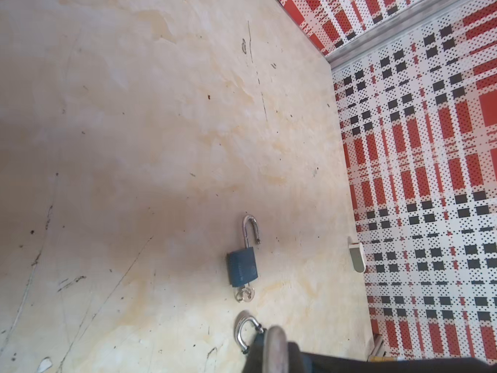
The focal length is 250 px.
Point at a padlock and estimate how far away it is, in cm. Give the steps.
Pixel: (240, 259)
Edges: (240, 287), (246, 215)
Span in the image = √((246 − 240)² + (287 − 215)²) = 72 px
Real span ≈ 7.8 cm
Distance = focal length × real span ÷ span in the image = 250 × 7.8 ÷ 72 = 27.1 cm
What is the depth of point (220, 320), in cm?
25.3
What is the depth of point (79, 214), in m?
0.171
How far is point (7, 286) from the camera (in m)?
0.140
